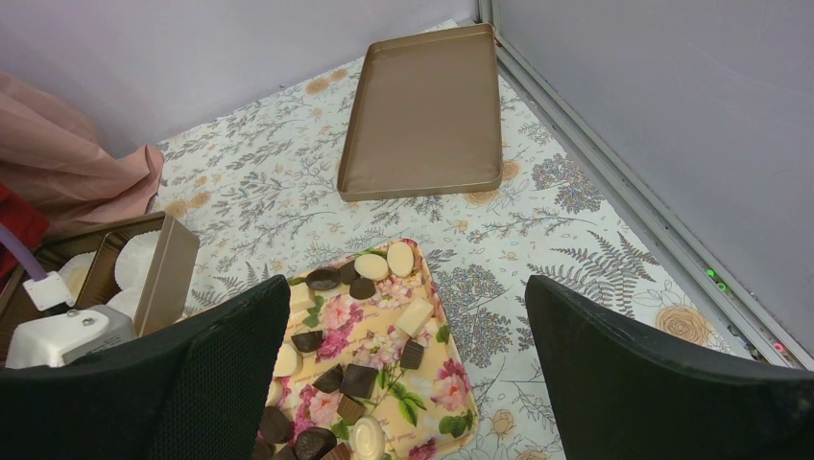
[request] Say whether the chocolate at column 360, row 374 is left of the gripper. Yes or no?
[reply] yes
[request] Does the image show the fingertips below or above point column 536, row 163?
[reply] below
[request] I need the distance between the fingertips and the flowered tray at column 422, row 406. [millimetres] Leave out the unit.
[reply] 251
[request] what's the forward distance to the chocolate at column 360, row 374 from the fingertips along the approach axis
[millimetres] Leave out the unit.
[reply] 60
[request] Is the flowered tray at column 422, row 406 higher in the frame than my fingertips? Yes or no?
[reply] no
